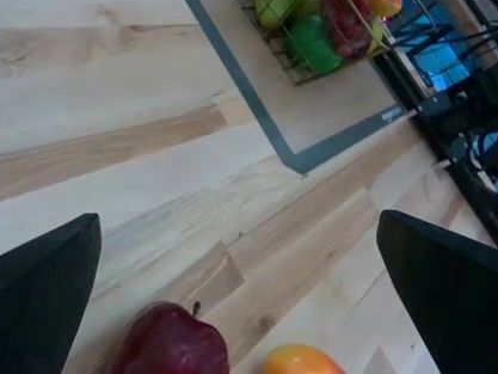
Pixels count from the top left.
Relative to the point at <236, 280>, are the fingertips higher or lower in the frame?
higher
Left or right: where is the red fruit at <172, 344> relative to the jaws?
left
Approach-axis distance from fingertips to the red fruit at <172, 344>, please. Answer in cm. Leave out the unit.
6
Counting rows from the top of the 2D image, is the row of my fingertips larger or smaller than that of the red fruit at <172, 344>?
smaller
